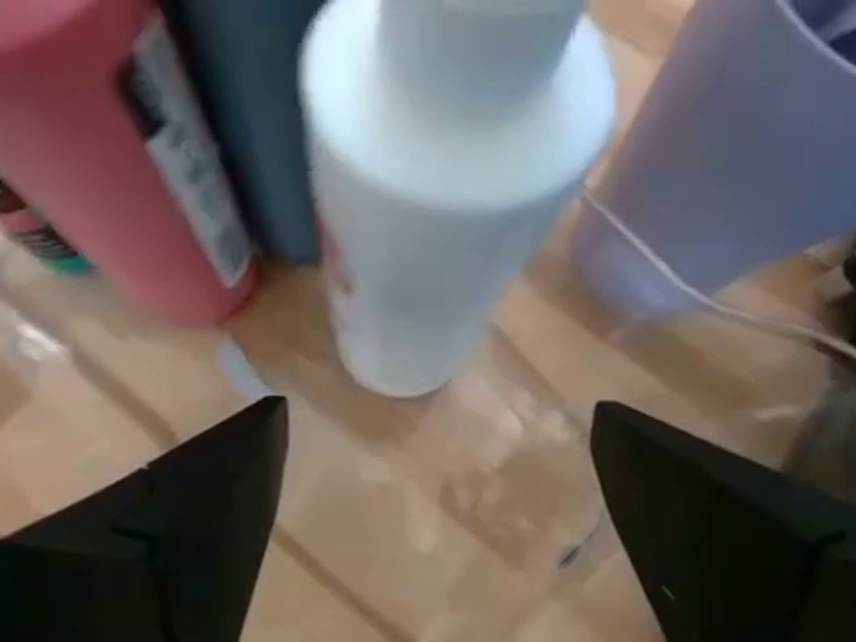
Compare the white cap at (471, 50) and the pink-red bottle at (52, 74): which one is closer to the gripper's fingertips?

The white cap.

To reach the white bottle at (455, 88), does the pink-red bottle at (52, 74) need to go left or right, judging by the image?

Right.

